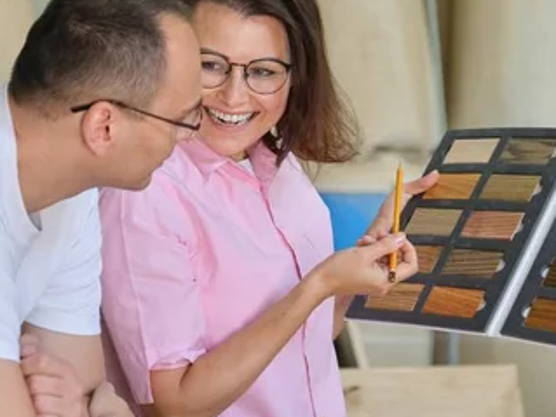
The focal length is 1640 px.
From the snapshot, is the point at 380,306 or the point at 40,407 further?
the point at 380,306

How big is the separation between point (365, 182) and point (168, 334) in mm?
2170

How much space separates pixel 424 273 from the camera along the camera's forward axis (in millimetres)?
2529

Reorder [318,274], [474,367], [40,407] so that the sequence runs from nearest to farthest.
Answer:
[40,407]
[318,274]
[474,367]

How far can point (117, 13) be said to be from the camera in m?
1.87

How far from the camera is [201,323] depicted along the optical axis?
7.73ft

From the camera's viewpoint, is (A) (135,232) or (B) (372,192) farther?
(B) (372,192)

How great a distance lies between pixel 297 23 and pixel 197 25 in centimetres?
15

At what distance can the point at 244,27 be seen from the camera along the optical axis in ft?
7.98

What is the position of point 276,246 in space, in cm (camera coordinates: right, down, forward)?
(0, 6, 250)

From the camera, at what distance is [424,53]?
460 cm

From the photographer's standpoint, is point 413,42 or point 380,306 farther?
point 413,42

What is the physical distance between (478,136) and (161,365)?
0.71 metres

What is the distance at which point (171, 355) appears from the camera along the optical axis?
7.56 feet

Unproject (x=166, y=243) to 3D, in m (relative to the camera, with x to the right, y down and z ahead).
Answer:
(-0.16, 0.05, 2.34)

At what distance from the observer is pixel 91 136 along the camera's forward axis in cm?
185

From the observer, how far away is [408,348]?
182 inches

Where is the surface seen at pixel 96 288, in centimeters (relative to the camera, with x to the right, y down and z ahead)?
(-23, 10, 209)

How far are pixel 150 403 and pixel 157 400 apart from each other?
2 centimetres

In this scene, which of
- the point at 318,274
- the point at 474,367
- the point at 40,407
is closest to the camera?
the point at 40,407

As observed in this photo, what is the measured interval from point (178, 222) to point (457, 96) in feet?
8.39

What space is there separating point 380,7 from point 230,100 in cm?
207

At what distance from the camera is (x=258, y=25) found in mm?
2445
